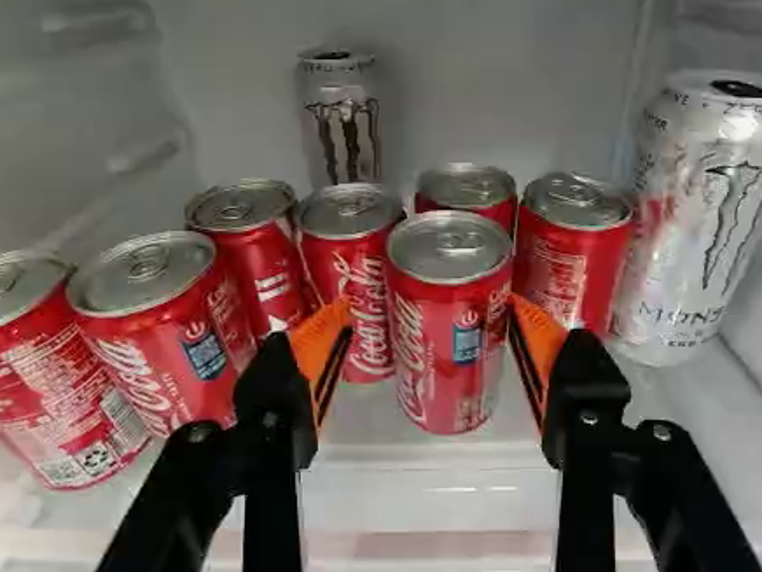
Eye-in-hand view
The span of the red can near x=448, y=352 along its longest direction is 10.4 cm.
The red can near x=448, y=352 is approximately 4.7 cm in width.
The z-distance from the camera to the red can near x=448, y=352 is 17.7 cm.
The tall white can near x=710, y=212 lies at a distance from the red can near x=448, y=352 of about 13.4 cm.
